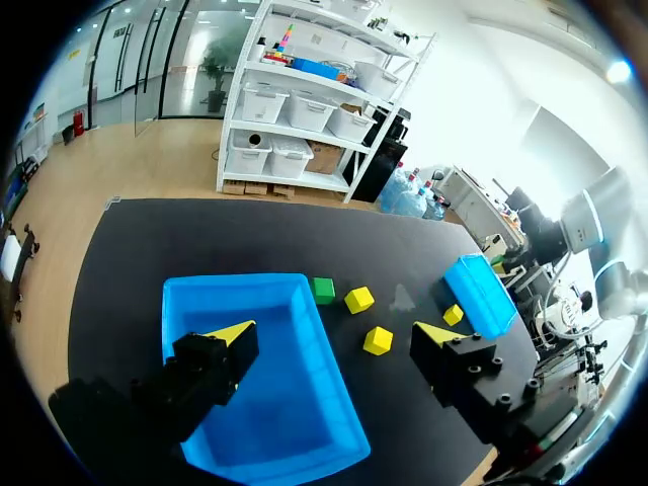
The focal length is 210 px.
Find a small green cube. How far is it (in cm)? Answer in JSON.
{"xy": [322, 288], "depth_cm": 31.1}
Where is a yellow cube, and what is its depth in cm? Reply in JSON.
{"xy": [379, 338], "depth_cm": 28.3}
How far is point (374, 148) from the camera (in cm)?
149.7
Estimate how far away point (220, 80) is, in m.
1.791
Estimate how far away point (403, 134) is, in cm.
160.3
